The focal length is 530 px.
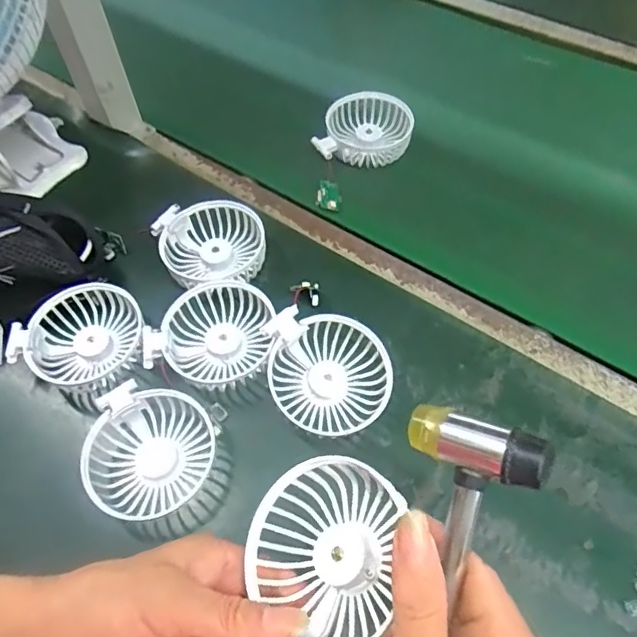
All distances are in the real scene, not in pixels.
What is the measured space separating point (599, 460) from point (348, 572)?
21.8 cm

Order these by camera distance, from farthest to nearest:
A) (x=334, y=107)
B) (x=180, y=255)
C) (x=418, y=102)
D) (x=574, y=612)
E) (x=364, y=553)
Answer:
(x=418, y=102) > (x=334, y=107) > (x=180, y=255) > (x=574, y=612) > (x=364, y=553)

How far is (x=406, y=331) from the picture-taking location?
0.43 meters

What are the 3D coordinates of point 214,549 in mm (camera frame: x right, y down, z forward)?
(-52, 116, 265)

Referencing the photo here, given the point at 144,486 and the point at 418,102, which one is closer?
the point at 144,486

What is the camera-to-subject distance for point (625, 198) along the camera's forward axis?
0.55m

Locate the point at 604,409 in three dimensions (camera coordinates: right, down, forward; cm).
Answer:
(21.1, 6.7, 38.9)

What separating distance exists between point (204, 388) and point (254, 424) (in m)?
0.05

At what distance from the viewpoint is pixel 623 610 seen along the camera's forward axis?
0.33 metres

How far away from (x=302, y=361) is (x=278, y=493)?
137 mm

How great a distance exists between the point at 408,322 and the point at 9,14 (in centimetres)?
37.5

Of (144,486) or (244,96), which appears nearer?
(144,486)

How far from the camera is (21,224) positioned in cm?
41.9

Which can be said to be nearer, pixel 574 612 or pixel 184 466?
pixel 574 612

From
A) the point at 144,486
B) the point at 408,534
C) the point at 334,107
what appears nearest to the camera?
the point at 408,534

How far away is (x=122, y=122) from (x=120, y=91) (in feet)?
0.12

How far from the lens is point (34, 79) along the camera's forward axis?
1.996 feet

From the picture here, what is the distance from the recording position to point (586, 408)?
1.284 ft

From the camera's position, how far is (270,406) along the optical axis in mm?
411

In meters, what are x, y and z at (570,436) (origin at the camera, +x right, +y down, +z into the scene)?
(0.182, 0.086, 0.383)

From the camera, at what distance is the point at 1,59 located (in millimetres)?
412

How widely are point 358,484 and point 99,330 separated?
25.9 cm

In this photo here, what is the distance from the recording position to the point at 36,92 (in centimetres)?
59.6
